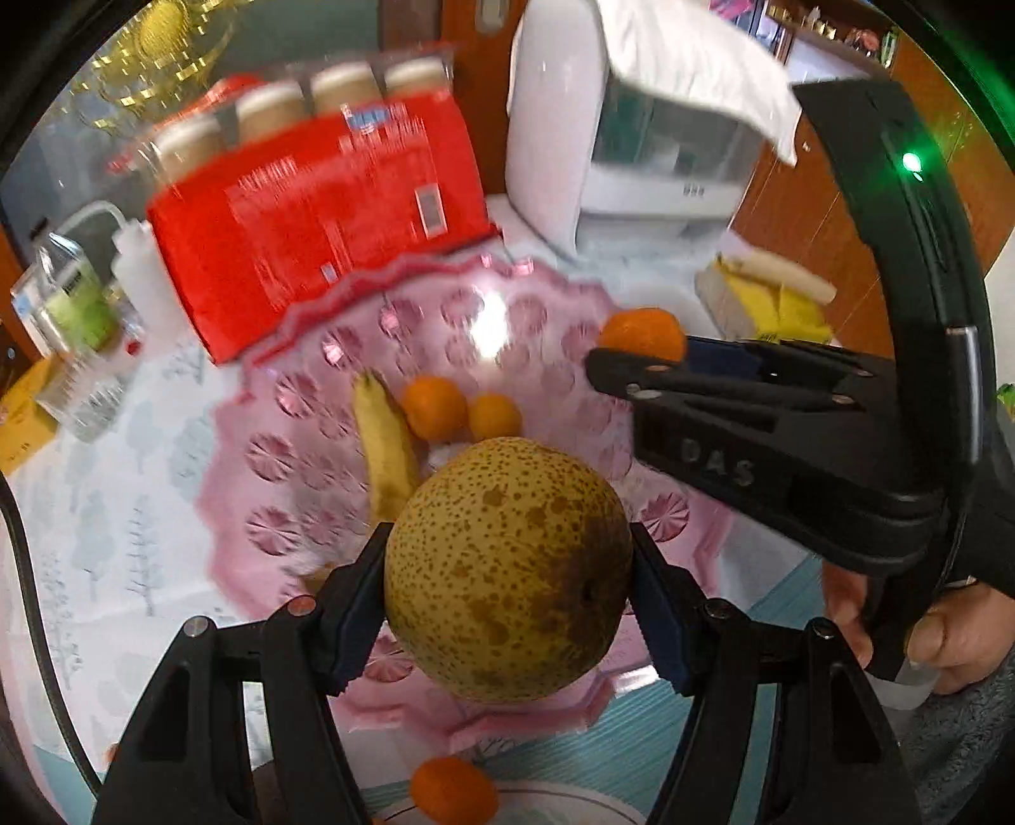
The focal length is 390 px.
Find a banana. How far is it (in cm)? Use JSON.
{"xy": [384, 445], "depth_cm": 20.1}
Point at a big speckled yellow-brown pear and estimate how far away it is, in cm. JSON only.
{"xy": [508, 565], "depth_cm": 7.3}
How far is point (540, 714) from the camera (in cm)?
11.9
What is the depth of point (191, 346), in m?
0.28
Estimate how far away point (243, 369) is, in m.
0.18
